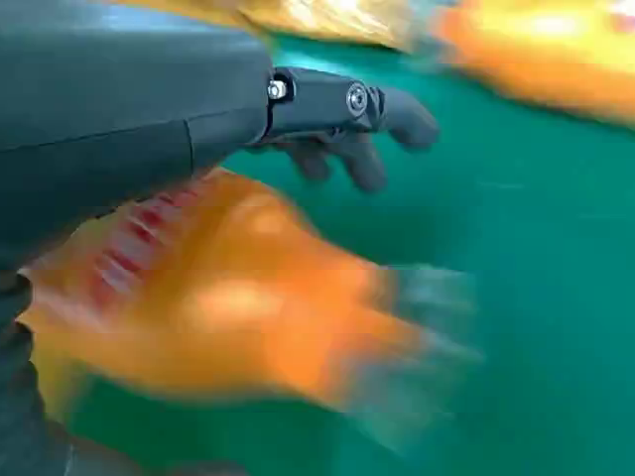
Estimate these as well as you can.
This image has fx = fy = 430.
<question>So how far away from us is the surface at (450, 255) in this picture? Answer in m.</question>
<answer>~0.188 meters.</answer>
<question>For this image, determine the depth of the surface at (484, 189). Answer in m.</question>
<answer>~0.212 meters.</answer>
<question>the surface at (378, 35) or the surface at (502, 155) nearer to camera</question>
<answer>The surface at (502, 155).</answer>
<question>Estimate the camera's range to the surface at (447, 211). Answer in m.</question>
<answer>~0.202 meters.</answer>
<question>Give me the direct distance from the surface at (484, 189) to the surface at (502, 155). Answer in m.</question>
<answer>~0.032 meters.</answer>
